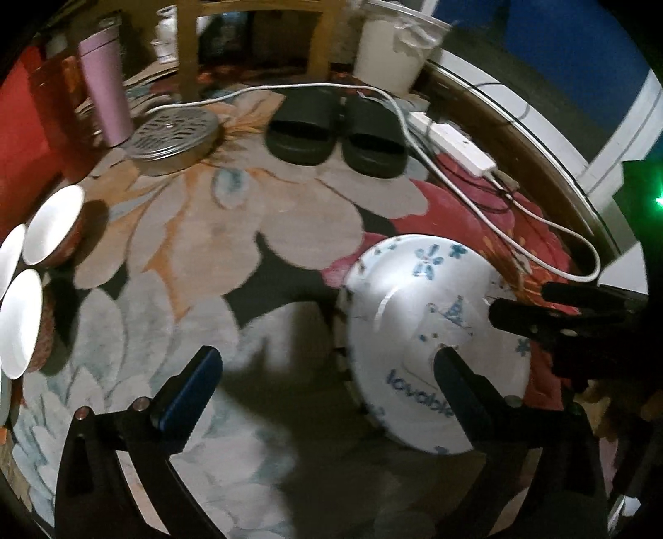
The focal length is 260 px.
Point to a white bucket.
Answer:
(394, 45)

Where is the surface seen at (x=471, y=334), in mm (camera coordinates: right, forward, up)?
(132, 210, -55)

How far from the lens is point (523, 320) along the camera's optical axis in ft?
0.353

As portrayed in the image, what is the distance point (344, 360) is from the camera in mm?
165

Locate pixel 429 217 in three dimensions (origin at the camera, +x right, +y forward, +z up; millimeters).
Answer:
(123, 297, 74)

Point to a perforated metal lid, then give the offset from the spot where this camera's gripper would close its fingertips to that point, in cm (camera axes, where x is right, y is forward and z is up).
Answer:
(174,132), offset (-20.3, 11.6, 22.1)

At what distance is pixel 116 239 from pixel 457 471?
408mm

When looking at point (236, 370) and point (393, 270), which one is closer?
point (236, 370)

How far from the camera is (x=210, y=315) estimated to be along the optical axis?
194mm

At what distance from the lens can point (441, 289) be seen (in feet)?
0.743

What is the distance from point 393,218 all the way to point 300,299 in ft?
0.480

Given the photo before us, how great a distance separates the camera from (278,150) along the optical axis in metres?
0.286

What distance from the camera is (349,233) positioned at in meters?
0.259

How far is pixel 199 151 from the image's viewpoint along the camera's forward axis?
0.864 ft

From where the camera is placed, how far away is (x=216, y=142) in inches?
11.70

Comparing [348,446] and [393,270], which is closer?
[348,446]

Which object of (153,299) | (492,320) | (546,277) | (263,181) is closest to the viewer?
(492,320)

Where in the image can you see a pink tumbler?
(103,91)

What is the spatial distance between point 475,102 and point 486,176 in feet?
0.864

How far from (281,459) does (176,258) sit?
19.8 cm
